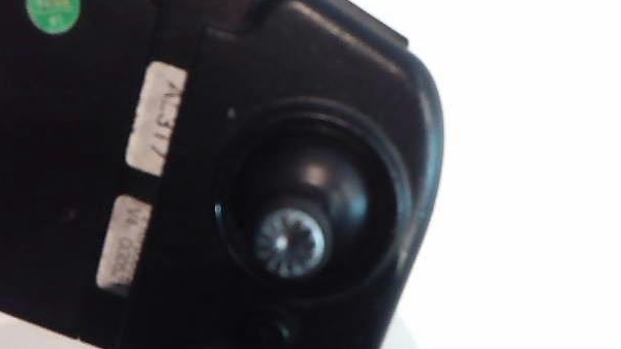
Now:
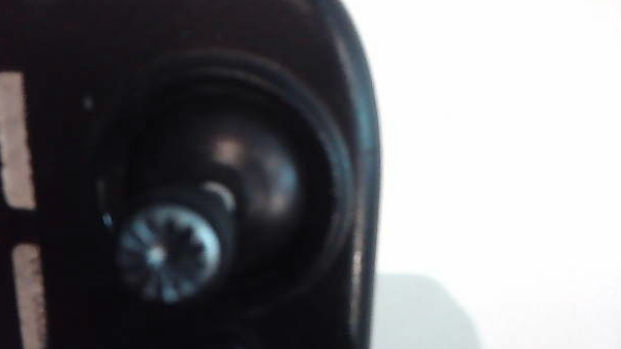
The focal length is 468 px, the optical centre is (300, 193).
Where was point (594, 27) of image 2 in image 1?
out of view
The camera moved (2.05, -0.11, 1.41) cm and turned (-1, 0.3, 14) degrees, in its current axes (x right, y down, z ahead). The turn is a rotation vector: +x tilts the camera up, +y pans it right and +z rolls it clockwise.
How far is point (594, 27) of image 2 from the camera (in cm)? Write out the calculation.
Match in image 1: out of view, so can't triangulate
Depth ≈ 8.8 cm
